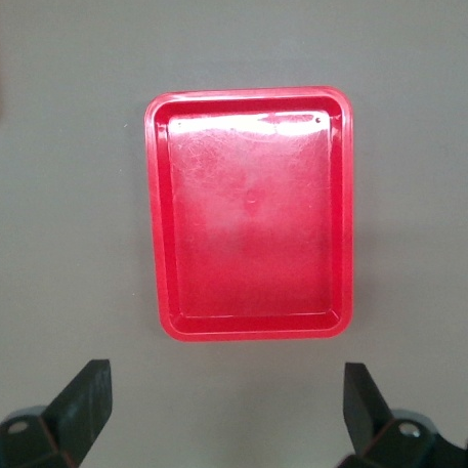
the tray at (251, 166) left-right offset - right by 6mm
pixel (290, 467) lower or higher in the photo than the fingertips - lower
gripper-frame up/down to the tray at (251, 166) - up by 98mm
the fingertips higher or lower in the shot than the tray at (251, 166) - lower
